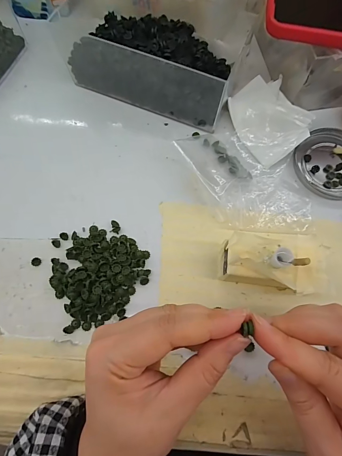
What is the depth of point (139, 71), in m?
0.27
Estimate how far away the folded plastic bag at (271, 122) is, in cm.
28.8
